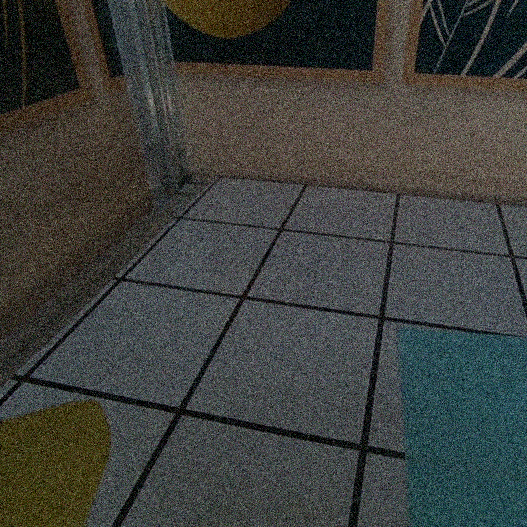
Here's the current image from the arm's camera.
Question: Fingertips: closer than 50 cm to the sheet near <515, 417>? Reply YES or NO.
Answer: YES.

